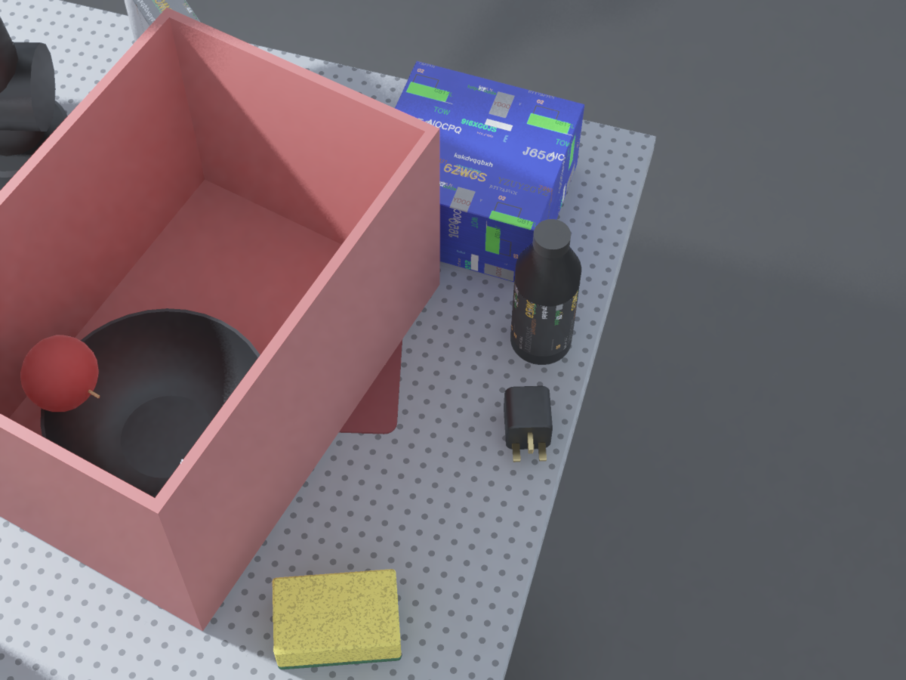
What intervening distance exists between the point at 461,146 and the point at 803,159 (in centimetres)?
110.7

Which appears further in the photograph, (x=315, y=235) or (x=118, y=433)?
(x=315, y=235)

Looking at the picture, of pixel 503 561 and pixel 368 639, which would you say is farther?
pixel 503 561

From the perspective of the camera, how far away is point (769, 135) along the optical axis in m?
2.319

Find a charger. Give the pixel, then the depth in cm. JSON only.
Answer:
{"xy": [528, 420], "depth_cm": 124.1}

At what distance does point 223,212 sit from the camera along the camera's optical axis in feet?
4.577

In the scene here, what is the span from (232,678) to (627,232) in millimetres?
545

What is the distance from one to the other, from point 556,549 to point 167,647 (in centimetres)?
85.4

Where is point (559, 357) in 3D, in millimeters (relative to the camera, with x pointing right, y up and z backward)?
(93, -16, -1316)

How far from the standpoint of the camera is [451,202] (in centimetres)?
129.7

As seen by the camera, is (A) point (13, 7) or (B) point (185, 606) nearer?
(B) point (185, 606)

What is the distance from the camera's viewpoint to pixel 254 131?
1302mm

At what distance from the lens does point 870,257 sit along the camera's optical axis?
2200 millimetres

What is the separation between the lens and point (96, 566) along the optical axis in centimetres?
119.8

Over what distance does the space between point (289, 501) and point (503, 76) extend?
1285 millimetres

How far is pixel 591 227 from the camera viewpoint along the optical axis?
1.396 metres

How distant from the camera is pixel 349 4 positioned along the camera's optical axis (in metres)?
2.458

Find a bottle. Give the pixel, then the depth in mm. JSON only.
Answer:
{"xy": [545, 295], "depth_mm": 1223}

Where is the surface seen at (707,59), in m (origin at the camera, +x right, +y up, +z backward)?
(0.410, 0.451, -2.400)
